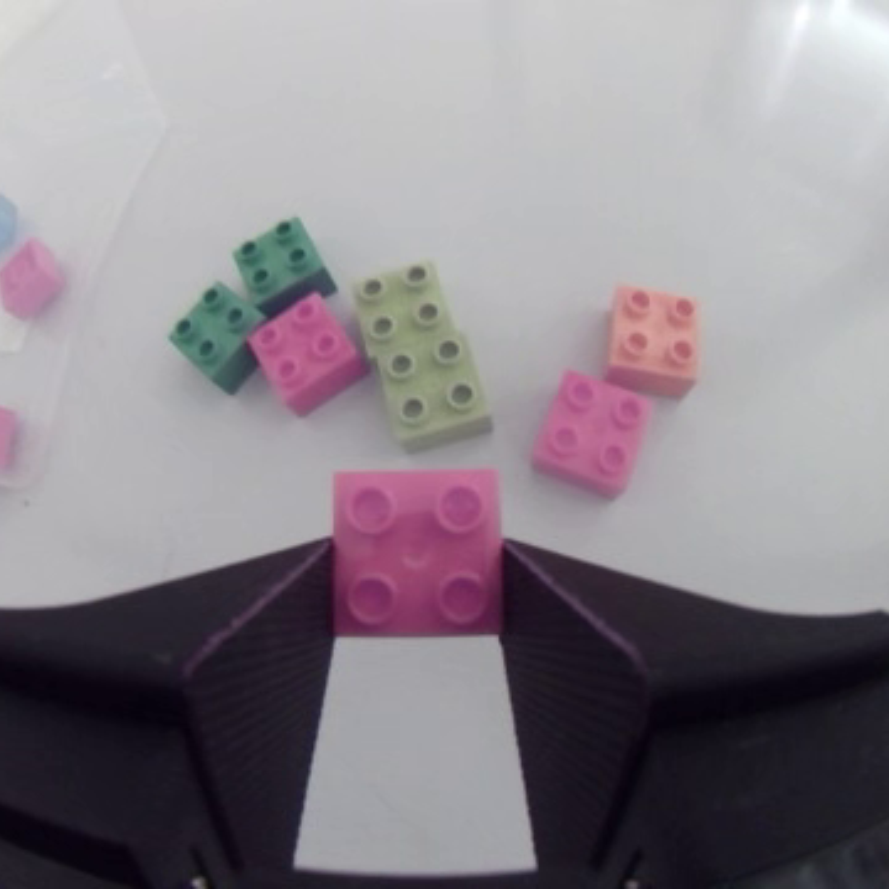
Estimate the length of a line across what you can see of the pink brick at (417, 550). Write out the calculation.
Physical span ≈ 2.9 cm
Endpoints: (417, 470), (417, 635)
Span in the image = 635 - 470 = 165 px
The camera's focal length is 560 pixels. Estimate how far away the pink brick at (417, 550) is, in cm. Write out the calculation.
Distance = focal length * physical span / span in the image = 560 * 2.9 / 165 = 9.8 cm
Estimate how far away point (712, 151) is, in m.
0.219
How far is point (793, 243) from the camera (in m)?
0.198
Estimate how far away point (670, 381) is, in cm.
17.4
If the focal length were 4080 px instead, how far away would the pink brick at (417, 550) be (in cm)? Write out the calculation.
Distance = focal length * physical span / span in the image = 4080 * 2.9 / 165 = 71.7 cm
